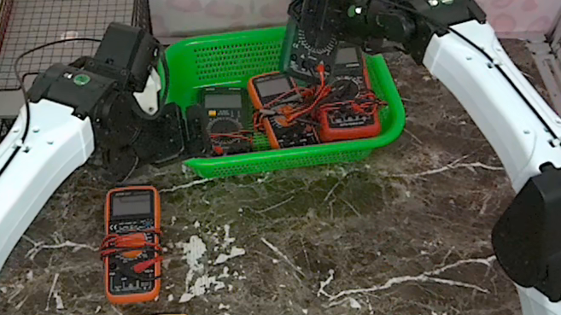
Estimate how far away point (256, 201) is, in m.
1.01
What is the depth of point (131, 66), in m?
0.68
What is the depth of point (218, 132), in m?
1.04
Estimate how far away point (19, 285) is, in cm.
92.8
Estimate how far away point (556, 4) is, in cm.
122.7
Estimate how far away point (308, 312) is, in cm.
89.5
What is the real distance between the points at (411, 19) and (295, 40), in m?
0.24
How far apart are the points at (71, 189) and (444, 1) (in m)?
0.65
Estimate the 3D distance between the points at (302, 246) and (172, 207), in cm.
21.2
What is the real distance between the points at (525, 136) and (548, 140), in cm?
1.9
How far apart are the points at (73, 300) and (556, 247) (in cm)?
63.5
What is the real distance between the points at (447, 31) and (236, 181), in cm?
48.4
